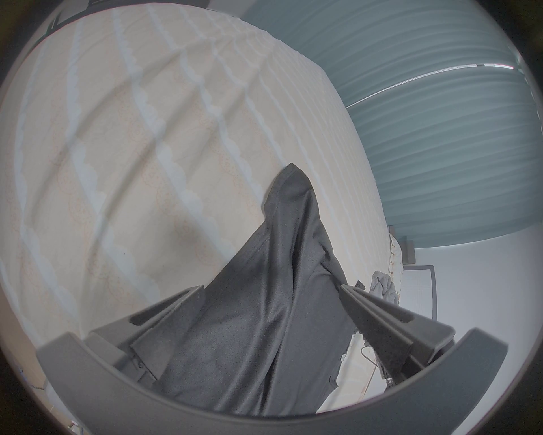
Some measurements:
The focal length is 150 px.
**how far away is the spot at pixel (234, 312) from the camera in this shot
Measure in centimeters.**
12.9cm

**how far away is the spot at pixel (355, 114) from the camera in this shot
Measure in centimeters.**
100.4cm

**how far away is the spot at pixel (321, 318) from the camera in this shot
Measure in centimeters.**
22.7cm

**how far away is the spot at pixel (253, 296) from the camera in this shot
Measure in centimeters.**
14.6cm

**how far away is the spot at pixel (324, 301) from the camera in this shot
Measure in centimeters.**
23.5cm

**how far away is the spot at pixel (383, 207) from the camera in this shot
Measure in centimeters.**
131.2cm

